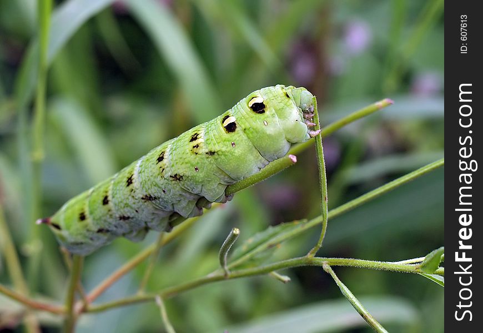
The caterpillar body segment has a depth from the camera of 16.9 cm.
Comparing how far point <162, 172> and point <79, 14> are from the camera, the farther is point <79, 14>.
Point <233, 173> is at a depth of 16.5 cm.
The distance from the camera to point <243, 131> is 16.6 cm.
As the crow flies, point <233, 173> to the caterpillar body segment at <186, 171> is 1.1 cm.
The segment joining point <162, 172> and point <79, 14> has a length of 8.5 cm.
